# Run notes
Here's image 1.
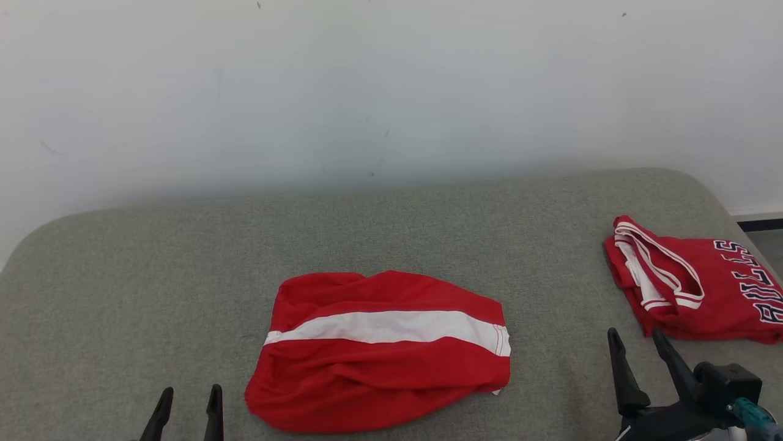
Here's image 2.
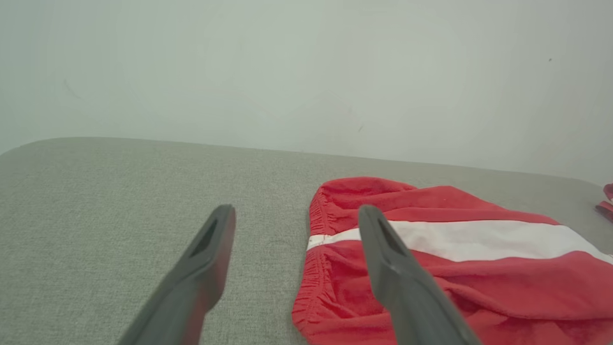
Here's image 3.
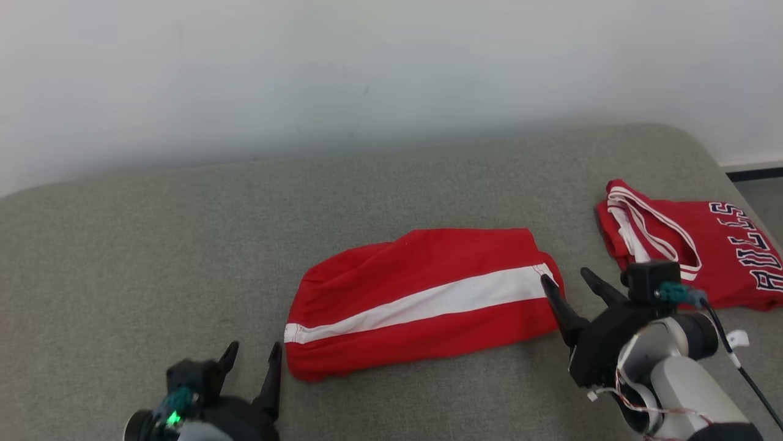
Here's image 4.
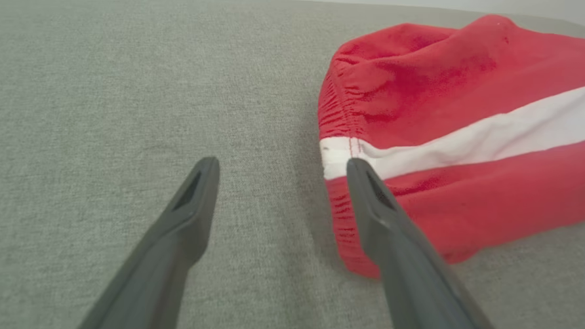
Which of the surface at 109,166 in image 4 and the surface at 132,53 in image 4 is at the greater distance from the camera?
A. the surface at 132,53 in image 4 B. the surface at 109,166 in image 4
A. the surface at 132,53 in image 4
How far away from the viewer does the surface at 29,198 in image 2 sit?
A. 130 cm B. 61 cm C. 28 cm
C. 28 cm
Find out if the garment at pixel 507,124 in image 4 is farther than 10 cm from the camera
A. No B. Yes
B. Yes
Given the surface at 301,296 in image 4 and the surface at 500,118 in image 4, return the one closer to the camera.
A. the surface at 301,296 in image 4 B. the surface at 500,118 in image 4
A. the surface at 301,296 in image 4
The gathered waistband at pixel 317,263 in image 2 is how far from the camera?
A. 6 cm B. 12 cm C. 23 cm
C. 23 cm
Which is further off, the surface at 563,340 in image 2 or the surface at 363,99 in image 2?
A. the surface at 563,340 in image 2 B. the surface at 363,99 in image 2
B. the surface at 363,99 in image 2
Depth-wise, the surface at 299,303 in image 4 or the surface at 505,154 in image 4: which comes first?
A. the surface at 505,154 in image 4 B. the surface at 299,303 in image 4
B. the surface at 299,303 in image 4
